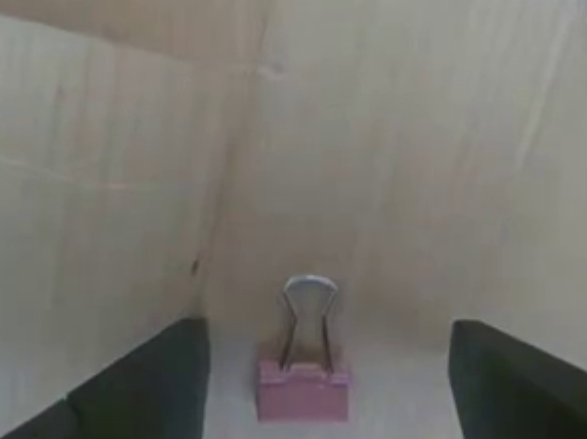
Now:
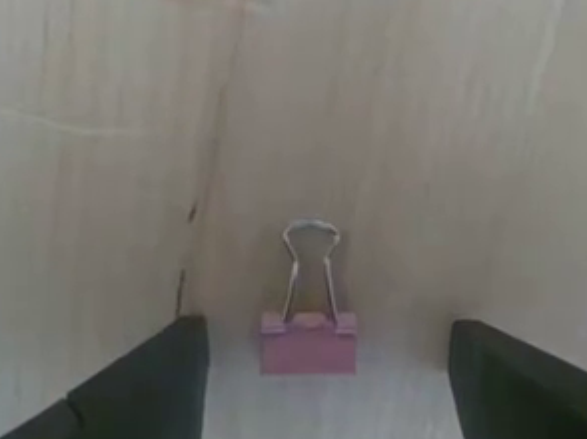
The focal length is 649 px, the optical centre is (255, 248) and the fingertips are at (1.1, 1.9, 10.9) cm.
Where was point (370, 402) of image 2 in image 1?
out of view
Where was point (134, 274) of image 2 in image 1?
[132, 318]
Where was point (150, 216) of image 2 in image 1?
[153, 266]
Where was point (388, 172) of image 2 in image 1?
[386, 231]
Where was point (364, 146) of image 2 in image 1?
[364, 207]
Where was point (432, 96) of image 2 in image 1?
[429, 161]
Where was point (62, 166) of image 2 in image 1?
[67, 216]
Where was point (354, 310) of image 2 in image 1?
[348, 360]
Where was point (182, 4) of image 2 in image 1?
[196, 68]
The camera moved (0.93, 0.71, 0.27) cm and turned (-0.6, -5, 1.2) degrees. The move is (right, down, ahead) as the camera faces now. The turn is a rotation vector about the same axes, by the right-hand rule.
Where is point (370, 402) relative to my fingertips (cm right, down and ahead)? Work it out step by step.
Match in image 1: out of view, so can't triangulate
Depth ≈ 11.0 cm
Right of the camera = (x - centre x) · depth / focal length = (370 - 255) · 11.0 / 649 = 1.9 cm
Down from the camera = (y - centre y) · depth / focal length = (402 - 248) · 11.0 / 649 = 2.6 cm
From the fingertips = (right, down, depth) - fingertips = (1.9, 2.6, 11.0) - (1.1, 1.9, 10.9) = (0.8, 0.7, 0.1) cm
Between the fingers? yes
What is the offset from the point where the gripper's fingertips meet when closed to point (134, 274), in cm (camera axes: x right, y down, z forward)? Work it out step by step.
Match in image 1: (132, 318)
Lens distortion: small
Without the rotation = (132, 318) rotated by (0.6, 5, -1.2) degrees = (191, 312)
Shift in x = 191 - 134 = 57 px
Pixels from centre = 191 - 255 = -64 px
Depth = (focal length · move right - pixels from centre · move ahead) / shift = (649 · 0.93 - (-64) · 0.27) / 57 = (603.57 - (-17.28)) / 57 = 620.85 / 57 = 10.9 cm
Right of the camera = (x - centre x) · depth / focal length = (134 - 255) · 10.9 / 649 = -2.0 cm
Down from the camera = (y - centre y) · depth / focal length = (274 - 248) · 10.9 / 649 = 0.4 cm
From the fingertips = (right, down, depth) - fingertips = (-2.0, 0.4, 10.9) - (1.1, 1.9, 10.9) = (-3.1, -1.5, 0.0) cm
Between the fingers? maybe
